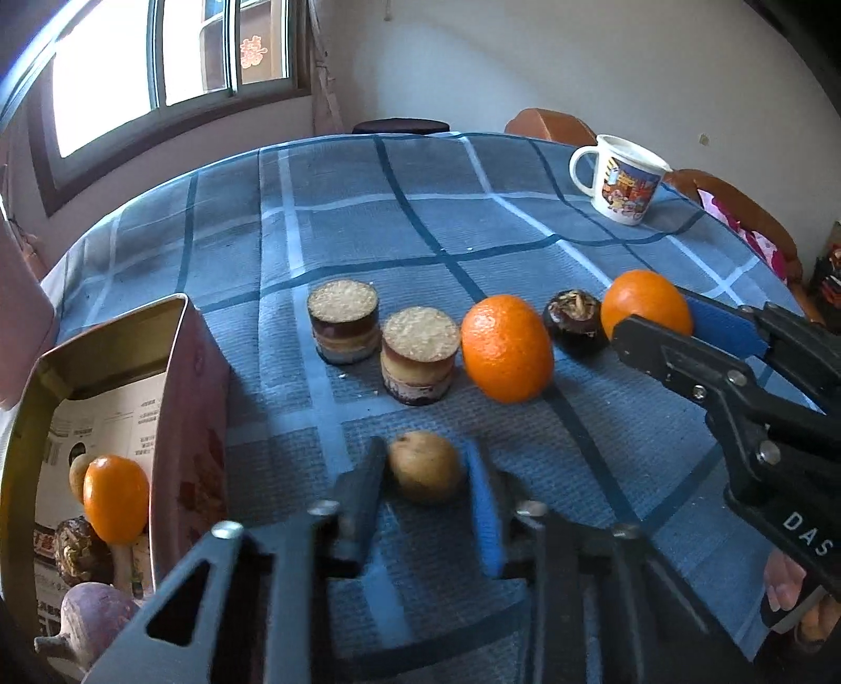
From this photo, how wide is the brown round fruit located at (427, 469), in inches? Maybe 0.9 in.
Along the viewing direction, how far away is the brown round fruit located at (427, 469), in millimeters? The brown round fruit located at (427, 469) sits about 102 mm away.
